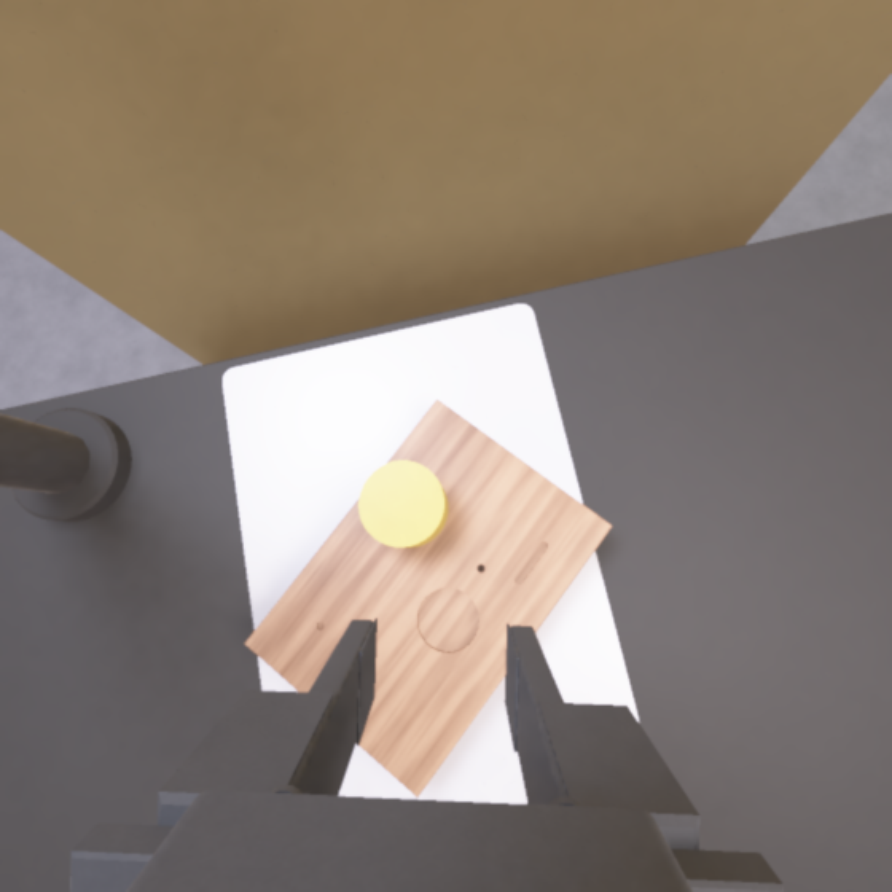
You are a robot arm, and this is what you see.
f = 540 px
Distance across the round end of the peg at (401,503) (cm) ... 5 centimeters
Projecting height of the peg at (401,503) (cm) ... 4 centimeters
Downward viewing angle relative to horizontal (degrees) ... 78 degrees
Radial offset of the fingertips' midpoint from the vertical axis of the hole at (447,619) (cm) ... 2 centimeters
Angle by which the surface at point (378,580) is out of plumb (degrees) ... 90 degrees
